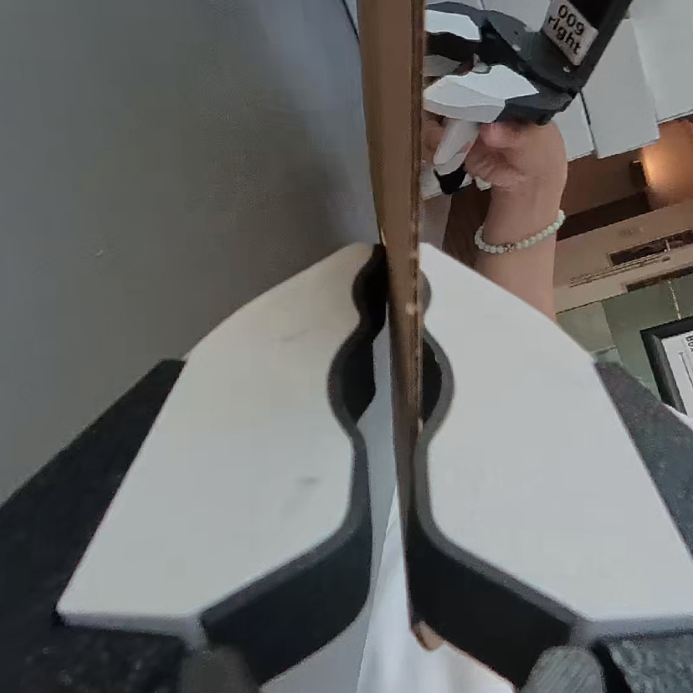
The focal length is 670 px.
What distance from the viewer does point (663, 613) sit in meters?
0.063

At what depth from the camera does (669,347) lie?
2.986 ft

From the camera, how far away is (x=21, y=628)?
0.066 meters

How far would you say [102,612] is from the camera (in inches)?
2.63

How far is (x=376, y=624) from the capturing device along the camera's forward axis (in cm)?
33.5

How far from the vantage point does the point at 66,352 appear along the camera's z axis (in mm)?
170

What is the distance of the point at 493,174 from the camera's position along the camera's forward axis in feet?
1.556

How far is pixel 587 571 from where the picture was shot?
6.7cm
